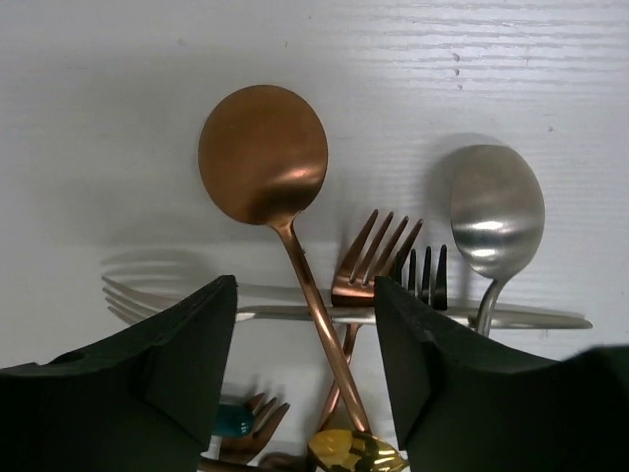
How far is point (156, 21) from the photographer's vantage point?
0.139 meters

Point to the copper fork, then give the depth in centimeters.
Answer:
(353, 288), 17.2 centimeters

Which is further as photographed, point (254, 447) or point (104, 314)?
point (254, 447)

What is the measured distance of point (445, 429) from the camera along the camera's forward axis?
0.216ft

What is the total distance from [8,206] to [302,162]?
0.416ft

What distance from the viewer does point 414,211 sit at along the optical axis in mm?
164

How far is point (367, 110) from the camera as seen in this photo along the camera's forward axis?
149 millimetres

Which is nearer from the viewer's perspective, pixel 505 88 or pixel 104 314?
pixel 505 88

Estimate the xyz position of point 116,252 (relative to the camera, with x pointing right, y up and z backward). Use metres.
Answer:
(-0.086, -0.007, -0.170)

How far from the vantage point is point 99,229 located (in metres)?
0.167

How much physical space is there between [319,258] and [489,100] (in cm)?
9.2

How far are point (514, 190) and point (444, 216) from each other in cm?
2.8

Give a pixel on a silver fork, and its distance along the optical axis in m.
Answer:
[515, 318], 0.182 m

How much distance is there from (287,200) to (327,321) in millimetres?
57

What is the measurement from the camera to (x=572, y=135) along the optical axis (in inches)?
6.00

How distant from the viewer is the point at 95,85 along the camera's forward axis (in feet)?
0.480

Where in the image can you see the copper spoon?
(263,156)

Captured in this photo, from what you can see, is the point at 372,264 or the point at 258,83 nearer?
the point at 258,83

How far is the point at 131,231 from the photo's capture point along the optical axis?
0.547 feet

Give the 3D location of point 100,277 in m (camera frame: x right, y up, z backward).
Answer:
(-0.096, -0.019, -0.175)
